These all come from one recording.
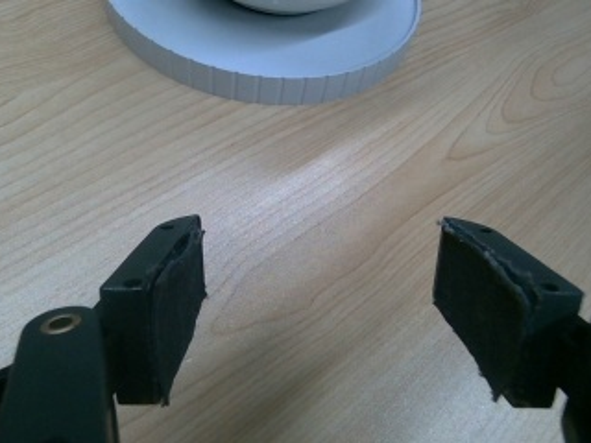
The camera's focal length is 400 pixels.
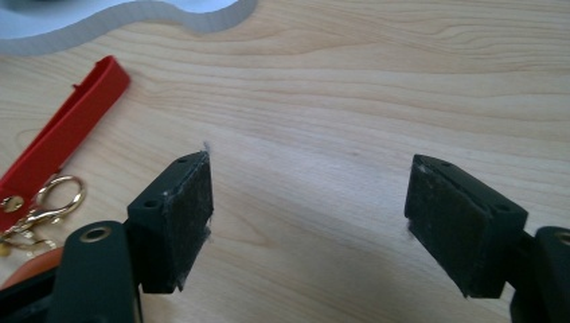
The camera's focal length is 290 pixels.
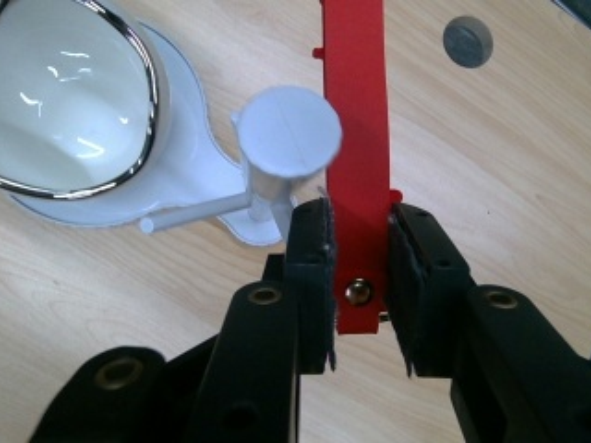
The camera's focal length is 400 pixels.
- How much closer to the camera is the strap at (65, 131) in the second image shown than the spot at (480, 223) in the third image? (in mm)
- 194 mm
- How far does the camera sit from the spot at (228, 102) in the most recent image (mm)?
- about 335 mm
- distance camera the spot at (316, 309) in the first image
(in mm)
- about 139 mm
